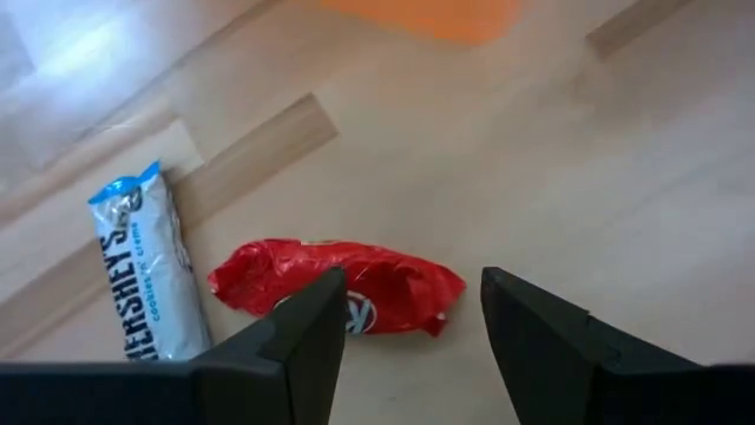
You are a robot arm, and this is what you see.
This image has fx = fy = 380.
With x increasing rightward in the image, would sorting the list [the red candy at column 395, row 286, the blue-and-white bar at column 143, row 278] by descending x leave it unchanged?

yes

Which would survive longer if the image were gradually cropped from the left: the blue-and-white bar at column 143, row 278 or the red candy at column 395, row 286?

the red candy

